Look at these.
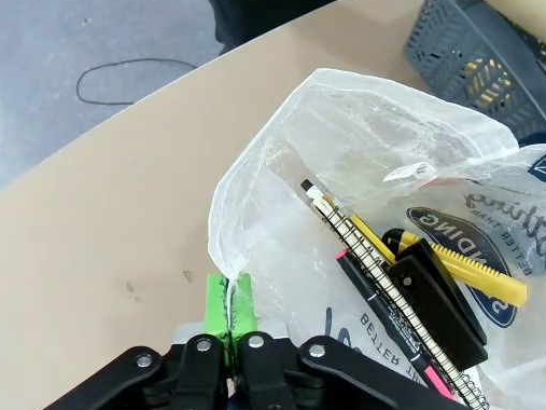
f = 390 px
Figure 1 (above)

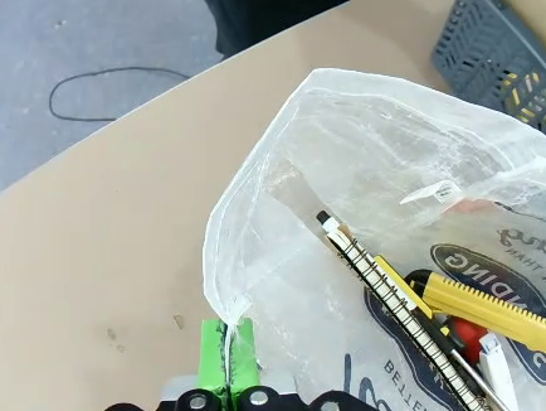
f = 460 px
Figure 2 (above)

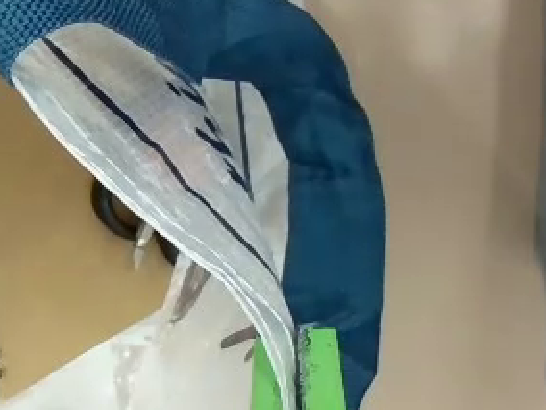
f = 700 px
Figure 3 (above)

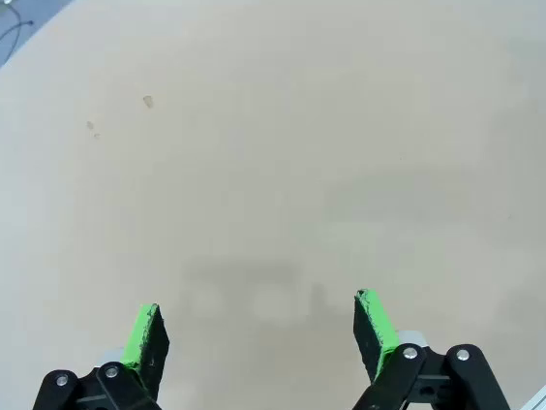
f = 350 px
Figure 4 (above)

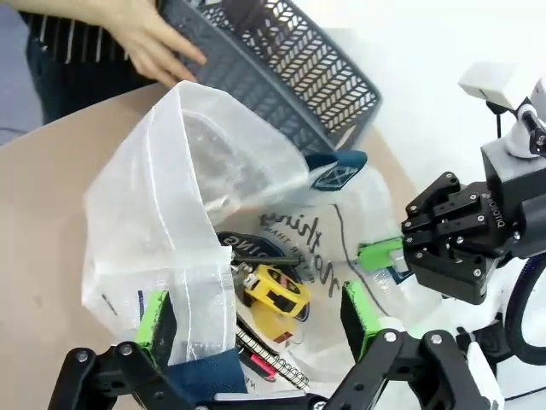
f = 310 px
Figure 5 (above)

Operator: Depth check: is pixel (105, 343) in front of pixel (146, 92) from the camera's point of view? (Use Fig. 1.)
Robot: yep
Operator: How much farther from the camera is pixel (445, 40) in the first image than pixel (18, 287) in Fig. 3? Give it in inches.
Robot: 3.4 inches
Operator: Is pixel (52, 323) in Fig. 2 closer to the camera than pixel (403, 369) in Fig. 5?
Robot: nope
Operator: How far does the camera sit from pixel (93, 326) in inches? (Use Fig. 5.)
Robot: 11.0 inches
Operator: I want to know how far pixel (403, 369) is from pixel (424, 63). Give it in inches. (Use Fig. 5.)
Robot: 37.9 inches
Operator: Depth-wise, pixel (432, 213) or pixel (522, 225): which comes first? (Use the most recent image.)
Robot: pixel (522, 225)
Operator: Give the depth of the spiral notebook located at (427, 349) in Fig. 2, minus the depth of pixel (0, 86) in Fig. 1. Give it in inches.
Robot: -44.1 inches
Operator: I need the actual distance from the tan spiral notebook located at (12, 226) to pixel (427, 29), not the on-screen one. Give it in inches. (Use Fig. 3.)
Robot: 8.4 inches
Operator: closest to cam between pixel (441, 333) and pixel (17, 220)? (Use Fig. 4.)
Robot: pixel (441, 333)
